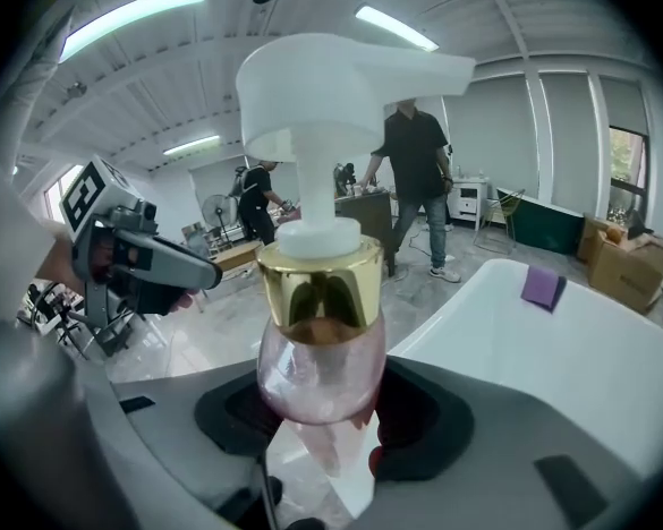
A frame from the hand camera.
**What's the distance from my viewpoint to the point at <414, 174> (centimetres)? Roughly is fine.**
That's 118 cm.

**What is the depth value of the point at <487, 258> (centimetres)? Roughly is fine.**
Estimated at 149 cm.

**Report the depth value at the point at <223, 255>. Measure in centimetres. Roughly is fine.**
The depth is 178 cm.

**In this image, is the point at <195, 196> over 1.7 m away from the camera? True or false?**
True

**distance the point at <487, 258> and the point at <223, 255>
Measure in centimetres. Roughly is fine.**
Close to 296 cm.

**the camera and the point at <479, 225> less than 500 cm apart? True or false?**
True

